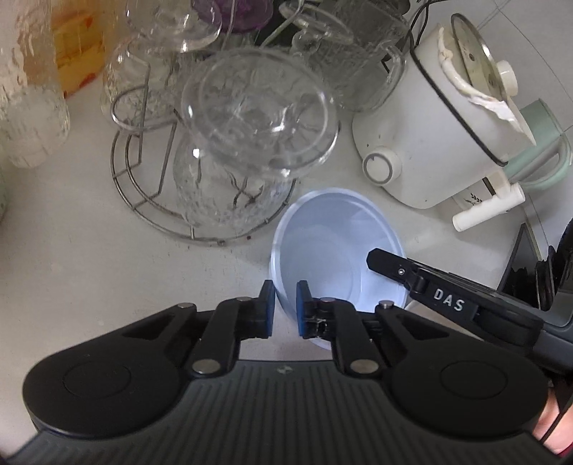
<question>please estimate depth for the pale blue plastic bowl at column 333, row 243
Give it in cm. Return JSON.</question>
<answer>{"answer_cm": 20.9}</answer>
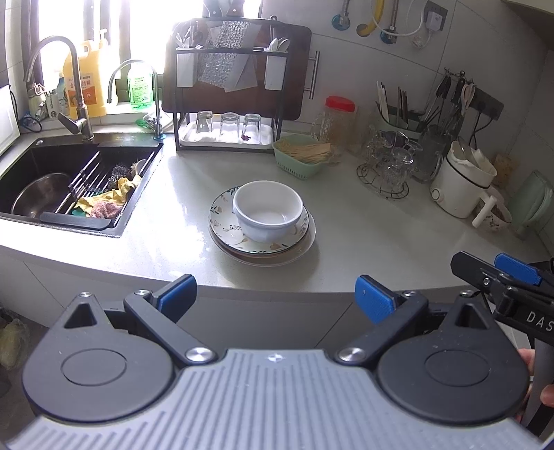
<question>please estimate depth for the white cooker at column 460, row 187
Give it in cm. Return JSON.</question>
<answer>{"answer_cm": 59.3}</answer>
